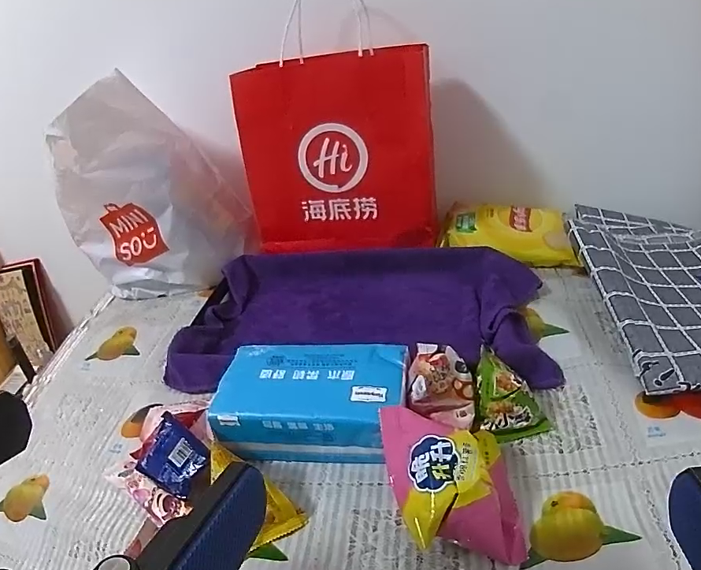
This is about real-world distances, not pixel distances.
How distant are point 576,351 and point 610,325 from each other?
2.83 inches

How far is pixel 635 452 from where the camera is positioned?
1.023ft

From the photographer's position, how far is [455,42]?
1.873ft

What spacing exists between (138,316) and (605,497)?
58.6 centimetres

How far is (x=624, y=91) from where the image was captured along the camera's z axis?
1.810 ft

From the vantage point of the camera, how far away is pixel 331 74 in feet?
1.635

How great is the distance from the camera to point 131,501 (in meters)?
0.359

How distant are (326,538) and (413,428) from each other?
0.104 m

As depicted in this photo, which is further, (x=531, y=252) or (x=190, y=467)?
(x=531, y=252)

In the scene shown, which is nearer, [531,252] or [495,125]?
[531,252]

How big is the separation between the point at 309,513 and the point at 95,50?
2.428 feet

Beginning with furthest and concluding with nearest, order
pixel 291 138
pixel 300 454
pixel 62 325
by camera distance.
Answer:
pixel 62 325
pixel 291 138
pixel 300 454

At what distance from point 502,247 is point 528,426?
271 millimetres

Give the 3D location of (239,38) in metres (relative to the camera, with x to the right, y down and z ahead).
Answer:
(-0.174, -0.343, 0.612)

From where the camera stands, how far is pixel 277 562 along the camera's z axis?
0.293 meters

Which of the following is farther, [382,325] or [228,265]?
[228,265]

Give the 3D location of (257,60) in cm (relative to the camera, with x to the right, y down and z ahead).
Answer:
(-14.4, -31.1, 62.3)

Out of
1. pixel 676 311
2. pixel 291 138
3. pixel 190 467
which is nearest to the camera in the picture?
pixel 190 467

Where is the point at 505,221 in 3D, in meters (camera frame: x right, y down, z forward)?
(0.195, -0.083, 0.596)

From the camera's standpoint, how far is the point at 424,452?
28.7cm

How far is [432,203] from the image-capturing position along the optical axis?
1.822ft

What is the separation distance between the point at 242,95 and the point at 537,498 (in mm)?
506

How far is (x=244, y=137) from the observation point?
0.557 meters
